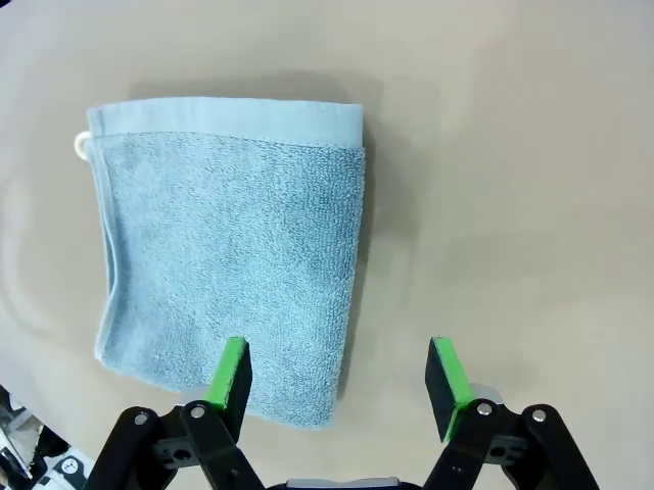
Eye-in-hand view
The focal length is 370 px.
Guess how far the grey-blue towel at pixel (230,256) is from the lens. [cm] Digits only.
19.4
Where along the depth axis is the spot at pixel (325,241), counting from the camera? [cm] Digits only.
17.1
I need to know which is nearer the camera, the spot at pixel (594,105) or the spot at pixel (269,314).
spot at pixel (594,105)
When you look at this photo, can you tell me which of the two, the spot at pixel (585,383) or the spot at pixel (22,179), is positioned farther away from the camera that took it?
spot at pixel (22,179)
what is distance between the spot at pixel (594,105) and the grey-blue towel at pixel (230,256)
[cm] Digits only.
20.1
